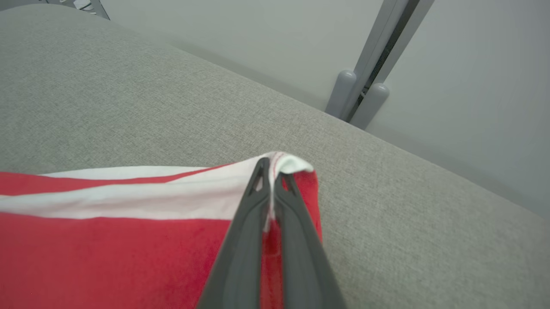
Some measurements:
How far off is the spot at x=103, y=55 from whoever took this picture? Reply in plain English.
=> From the lens, the spot at x=103, y=55 is about 24.1 cm away.
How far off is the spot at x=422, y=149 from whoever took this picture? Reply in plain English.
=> From the lens, the spot at x=422, y=149 is about 47.4 cm away.
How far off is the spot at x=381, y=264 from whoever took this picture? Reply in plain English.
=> From the lens, the spot at x=381, y=264 is about 13.7 cm away.
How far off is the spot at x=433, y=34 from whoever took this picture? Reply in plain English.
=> From the lens, the spot at x=433, y=34 is about 31.5 cm away.
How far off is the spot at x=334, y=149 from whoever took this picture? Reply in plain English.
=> From the lens, the spot at x=334, y=149 is about 19.2 cm away.
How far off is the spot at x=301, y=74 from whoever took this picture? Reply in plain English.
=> From the lens, the spot at x=301, y=74 is about 50.3 cm away.
